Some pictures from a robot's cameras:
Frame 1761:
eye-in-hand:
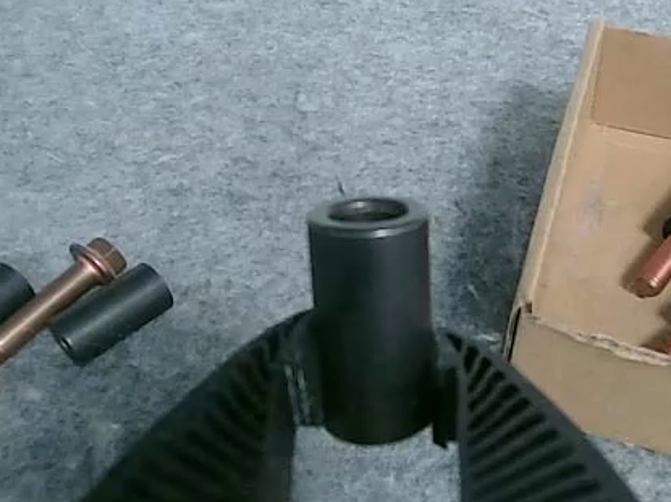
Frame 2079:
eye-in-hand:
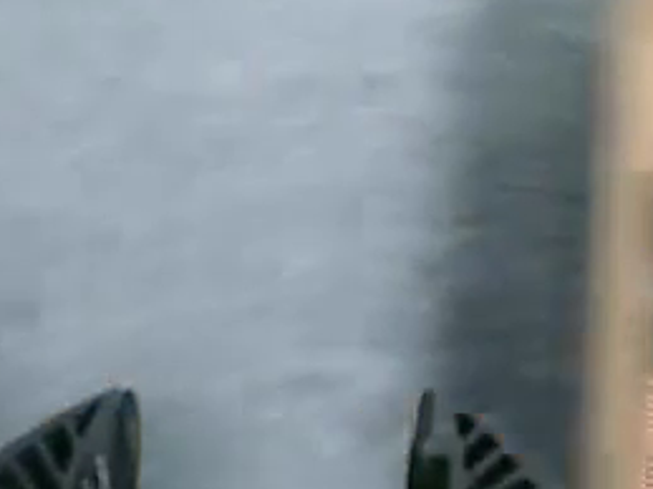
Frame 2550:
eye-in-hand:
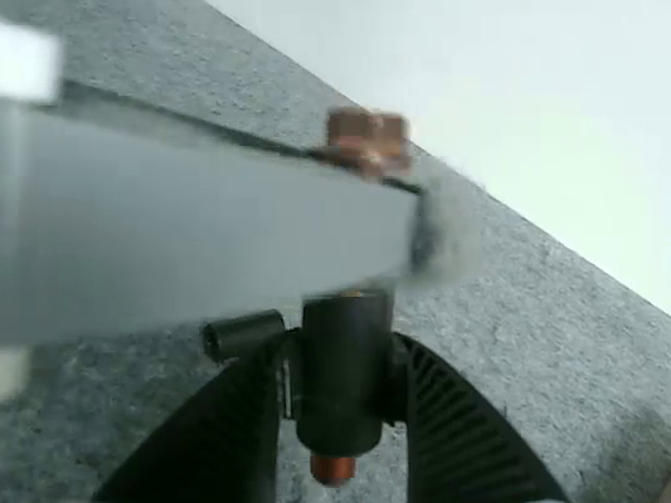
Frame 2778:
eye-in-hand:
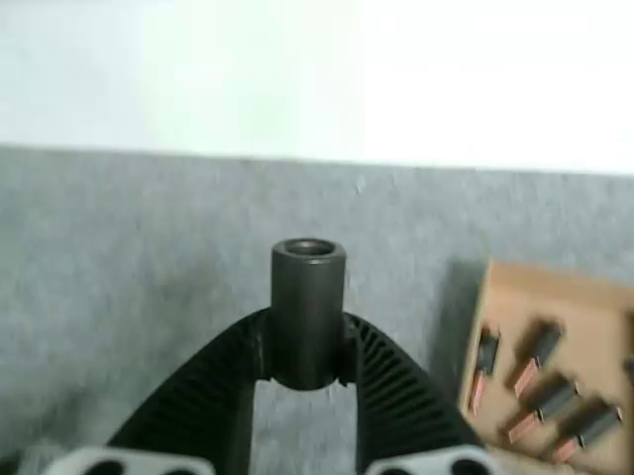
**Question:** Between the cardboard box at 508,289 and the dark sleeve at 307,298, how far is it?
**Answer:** 35 centimeters

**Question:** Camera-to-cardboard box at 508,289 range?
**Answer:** 41 centimeters

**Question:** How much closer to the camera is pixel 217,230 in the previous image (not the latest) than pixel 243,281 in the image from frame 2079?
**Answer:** 17 centimeters

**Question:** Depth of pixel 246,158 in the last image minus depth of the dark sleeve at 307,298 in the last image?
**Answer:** 45 centimeters

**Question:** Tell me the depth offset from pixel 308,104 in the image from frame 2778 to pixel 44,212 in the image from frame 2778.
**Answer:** 8 centimeters

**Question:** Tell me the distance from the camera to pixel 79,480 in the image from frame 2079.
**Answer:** 11 centimeters

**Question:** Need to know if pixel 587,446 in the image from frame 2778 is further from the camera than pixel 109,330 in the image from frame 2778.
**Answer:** Nope

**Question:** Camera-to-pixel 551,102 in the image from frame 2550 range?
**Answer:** 43 centimeters

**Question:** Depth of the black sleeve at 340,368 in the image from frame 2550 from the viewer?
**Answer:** 10 centimeters

